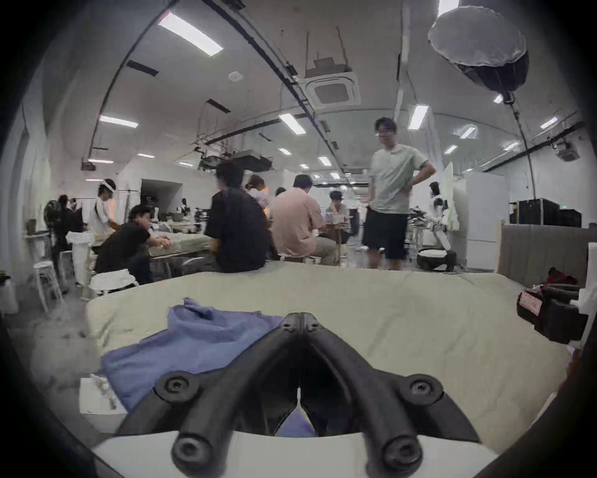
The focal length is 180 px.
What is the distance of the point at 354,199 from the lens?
7.891 m

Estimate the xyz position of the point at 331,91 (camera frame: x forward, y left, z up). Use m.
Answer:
(2.515, -0.614, 2.751)

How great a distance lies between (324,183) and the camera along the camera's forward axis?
26.266 feet

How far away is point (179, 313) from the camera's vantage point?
415 mm

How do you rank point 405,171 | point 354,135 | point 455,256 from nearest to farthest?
1. point 405,171
2. point 455,256
3. point 354,135

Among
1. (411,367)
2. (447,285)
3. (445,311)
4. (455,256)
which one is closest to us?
(411,367)

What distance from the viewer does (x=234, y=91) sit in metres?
4.085

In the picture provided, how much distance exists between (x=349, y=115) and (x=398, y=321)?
23.041ft

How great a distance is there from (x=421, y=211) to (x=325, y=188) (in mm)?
5955

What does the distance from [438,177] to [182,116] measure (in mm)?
9166

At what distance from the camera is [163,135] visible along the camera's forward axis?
4931 millimetres

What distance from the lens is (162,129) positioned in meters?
4.718

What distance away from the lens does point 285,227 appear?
1.576 m

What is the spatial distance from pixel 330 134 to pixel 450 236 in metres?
6.158

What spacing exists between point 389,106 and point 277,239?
607.5 centimetres

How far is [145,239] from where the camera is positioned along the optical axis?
1.204 m

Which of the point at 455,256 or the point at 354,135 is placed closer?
the point at 455,256

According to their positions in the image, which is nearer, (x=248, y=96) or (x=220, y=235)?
(x=220, y=235)

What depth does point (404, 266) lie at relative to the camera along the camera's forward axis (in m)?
2.794

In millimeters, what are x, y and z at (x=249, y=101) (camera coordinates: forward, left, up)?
(4590, 1638, 4612)

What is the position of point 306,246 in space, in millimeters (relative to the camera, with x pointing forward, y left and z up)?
(1589, -64, -66)

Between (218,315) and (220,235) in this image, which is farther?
(220,235)

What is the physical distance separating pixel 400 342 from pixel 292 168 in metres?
8.255
